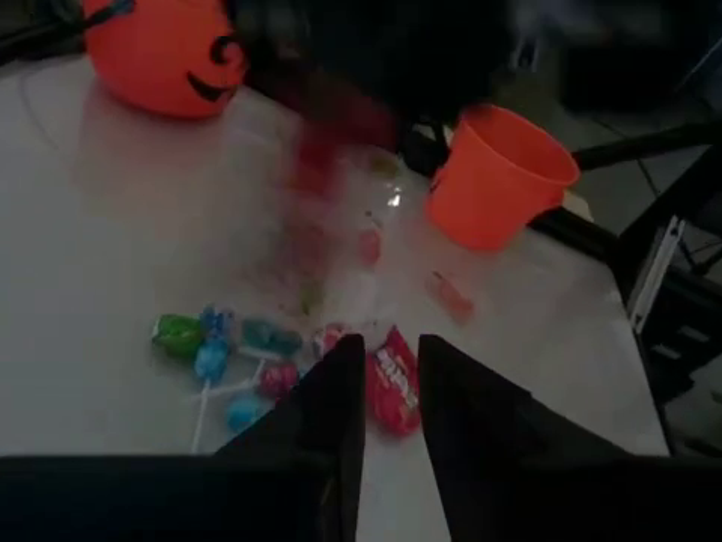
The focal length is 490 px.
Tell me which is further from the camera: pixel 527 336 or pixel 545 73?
pixel 527 336

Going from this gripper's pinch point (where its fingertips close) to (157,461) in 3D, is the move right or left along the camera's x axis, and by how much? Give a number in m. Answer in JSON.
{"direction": "left", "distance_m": 0.023}

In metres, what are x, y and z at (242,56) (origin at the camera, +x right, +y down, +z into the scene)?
(-0.116, -0.210, 0.476)

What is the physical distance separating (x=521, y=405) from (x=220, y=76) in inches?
18.72

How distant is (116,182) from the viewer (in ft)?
1.34

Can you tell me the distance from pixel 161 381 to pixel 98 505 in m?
0.30

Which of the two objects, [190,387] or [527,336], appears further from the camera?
[527,336]

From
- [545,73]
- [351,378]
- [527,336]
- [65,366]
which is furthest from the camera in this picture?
[527,336]

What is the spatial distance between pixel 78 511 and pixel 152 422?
0.921ft

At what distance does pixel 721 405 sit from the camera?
2.10 meters

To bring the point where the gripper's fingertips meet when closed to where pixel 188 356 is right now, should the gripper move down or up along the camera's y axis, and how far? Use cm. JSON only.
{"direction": "down", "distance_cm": 3.6}

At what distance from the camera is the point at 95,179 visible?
0.40 m

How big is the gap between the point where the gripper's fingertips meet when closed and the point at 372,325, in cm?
29.7

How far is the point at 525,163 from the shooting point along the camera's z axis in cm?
56.7

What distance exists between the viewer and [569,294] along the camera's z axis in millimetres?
578

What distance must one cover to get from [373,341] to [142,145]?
28.6 centimetres

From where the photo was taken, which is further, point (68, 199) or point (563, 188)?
point (563, 188)

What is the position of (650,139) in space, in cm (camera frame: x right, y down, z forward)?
(33.8, -15.4, 57.4)

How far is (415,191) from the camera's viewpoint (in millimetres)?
598

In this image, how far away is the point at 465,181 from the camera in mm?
510

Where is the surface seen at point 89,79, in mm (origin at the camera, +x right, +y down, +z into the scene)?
(-279, -197, 492)

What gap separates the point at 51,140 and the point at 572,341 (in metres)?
0.53

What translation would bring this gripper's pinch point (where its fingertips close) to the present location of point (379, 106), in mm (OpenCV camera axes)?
(-1, -78, 64)

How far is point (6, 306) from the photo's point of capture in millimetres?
298

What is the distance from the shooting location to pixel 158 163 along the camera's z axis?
0.45m

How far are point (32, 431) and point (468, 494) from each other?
27.2cm

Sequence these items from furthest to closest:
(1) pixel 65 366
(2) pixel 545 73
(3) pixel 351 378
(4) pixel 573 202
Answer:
(4) pixel 573 202, (1) pixel 65 366, (2) pixel 545 73, (3) pixel 351 378
